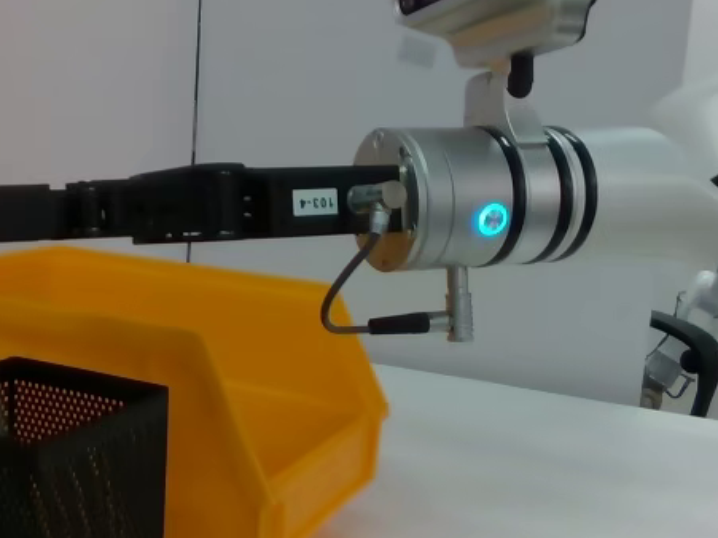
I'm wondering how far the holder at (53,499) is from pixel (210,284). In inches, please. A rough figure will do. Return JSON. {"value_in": 9}
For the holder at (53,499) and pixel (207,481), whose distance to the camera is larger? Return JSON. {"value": "pixel (207,481)"}
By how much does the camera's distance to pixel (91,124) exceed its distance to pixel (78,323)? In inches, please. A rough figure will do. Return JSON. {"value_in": 12}
